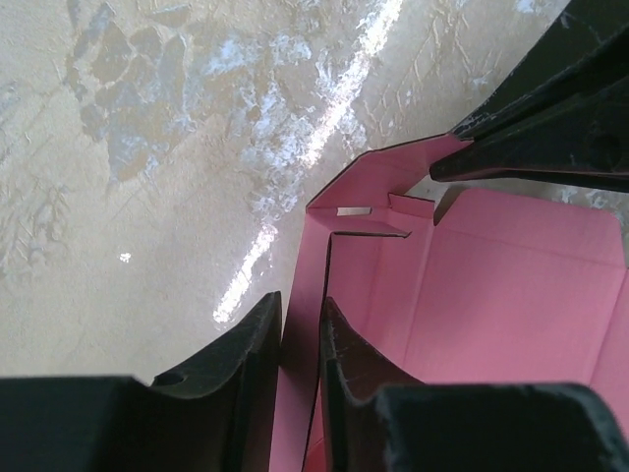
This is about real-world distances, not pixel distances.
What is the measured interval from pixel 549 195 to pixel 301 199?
0.12 meters

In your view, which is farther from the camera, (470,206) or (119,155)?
(119,155)

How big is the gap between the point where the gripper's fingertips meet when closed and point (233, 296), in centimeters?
7.7

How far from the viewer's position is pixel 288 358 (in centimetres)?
12.6

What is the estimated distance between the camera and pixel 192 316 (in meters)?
0.22

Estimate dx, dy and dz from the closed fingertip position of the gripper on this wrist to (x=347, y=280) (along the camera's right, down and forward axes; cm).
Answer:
(1.9, -0.7, 1.4)

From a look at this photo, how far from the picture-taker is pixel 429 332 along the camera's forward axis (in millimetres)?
190

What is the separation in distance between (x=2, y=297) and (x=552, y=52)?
0.969ft

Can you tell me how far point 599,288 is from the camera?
0.18 meters

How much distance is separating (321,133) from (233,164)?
0.05 m

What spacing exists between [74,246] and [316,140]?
153mm

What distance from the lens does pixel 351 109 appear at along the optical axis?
192 mm

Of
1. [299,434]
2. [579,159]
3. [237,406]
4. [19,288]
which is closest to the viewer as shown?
[237,406]

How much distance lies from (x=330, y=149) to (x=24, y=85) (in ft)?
0.57

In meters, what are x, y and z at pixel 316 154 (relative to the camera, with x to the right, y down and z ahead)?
(-0.002, -0.043, 0.197)

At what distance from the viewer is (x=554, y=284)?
17.8 centimetres

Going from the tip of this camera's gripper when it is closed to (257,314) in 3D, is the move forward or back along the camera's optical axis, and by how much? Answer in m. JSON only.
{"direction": "back", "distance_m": 0.031}

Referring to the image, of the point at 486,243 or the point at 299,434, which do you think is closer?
the point at 299,434

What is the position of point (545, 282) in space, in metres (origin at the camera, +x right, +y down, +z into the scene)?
(0.106, 0.020, 0.178)

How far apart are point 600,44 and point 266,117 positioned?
148 millimetres

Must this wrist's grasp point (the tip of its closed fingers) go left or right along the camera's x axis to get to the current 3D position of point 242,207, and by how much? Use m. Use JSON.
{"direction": "left", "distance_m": 0.034}

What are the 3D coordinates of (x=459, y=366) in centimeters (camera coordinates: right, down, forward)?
(6.8, 6.3, 18.8)

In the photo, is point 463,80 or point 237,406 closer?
point 237,406

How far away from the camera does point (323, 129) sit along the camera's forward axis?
19.5 centimetres

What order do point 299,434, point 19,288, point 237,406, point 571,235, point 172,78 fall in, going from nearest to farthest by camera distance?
1. point 237,406
2. point 299,434
3. point 571,235
4. point 172,78
5. point 19,288

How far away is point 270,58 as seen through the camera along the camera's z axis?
0.631ft

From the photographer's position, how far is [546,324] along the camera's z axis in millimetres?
178
